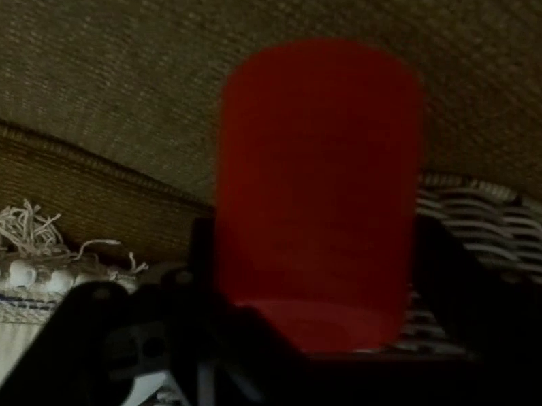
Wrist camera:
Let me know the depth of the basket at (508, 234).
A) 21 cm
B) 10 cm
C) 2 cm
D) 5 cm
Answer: A
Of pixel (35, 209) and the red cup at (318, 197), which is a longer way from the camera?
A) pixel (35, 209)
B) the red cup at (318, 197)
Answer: A
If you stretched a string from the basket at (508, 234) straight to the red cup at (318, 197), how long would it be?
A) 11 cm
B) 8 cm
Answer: A
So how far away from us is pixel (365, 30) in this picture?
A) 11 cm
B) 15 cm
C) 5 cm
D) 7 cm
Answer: B
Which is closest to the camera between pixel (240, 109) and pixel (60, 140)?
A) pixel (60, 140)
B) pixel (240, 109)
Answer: B
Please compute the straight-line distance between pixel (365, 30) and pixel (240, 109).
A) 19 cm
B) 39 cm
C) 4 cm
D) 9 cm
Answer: C
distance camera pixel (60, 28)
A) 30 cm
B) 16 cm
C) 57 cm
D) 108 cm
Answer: B
